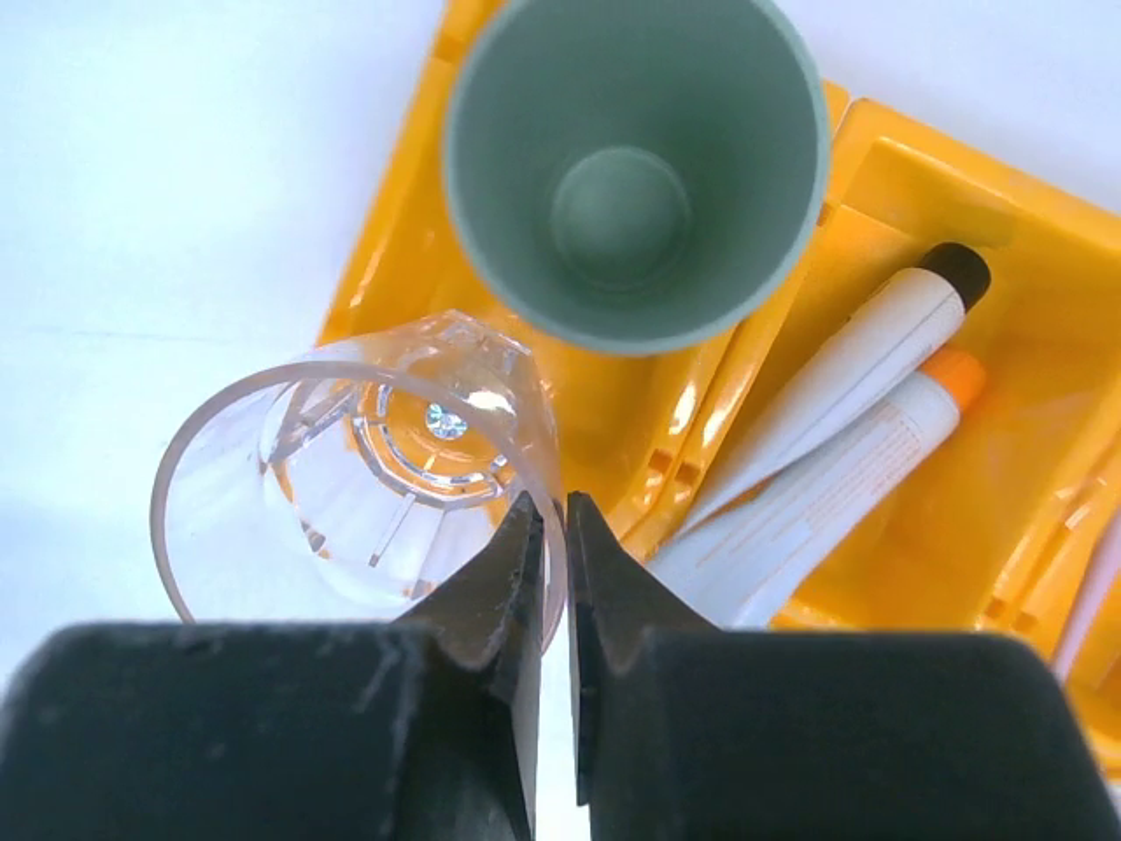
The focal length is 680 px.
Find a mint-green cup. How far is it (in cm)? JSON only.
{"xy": [636, 144], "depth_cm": 25.8}
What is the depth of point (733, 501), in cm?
24.9
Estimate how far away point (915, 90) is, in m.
0.26
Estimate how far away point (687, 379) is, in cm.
21.4
